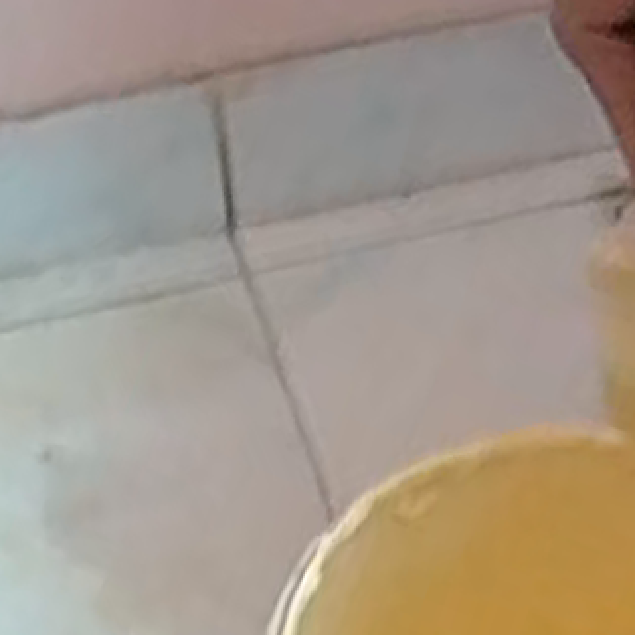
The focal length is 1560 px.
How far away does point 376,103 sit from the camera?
2.900 ft

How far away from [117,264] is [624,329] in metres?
0.469

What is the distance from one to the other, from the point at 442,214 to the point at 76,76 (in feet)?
0.674

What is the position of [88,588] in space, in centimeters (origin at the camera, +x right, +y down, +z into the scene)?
(-10.4, 12.3, 70.4)

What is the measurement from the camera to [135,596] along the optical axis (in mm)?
701

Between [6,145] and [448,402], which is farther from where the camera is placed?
[6,145]

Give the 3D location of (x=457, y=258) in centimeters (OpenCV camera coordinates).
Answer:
(7.3, -3.0, 82.2)

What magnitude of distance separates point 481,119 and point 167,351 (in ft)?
0.733

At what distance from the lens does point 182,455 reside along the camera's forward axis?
0.759 metres

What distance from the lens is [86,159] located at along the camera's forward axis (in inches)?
34.27

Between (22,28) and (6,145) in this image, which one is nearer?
(22,28)

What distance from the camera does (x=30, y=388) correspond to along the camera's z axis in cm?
79.2

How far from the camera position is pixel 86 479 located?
747 mm

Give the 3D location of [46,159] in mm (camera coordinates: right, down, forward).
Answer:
(-146, -84, 860)

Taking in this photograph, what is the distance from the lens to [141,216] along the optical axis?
34.14 inches

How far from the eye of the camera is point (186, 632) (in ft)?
2.263

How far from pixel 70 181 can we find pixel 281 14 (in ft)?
0.498

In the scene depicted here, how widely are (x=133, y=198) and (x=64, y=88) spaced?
0.337 ft

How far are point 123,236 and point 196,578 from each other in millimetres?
227

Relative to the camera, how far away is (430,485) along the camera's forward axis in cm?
50.4
